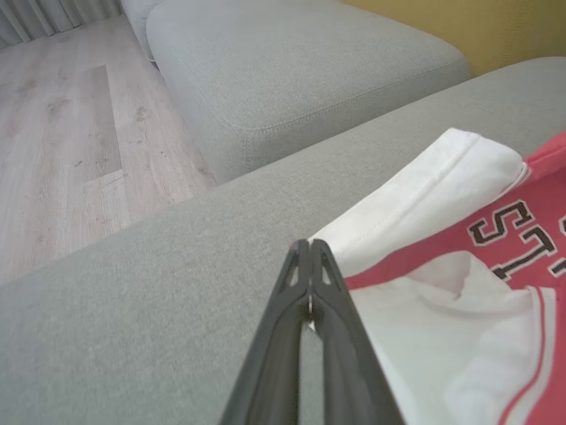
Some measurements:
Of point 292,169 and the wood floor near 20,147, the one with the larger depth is the wood floor near 20,147.
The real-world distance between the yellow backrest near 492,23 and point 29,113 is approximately 193.3 centimeters.
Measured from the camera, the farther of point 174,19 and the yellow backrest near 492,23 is point 174,19.
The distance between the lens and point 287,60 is 56.2 centimeters.
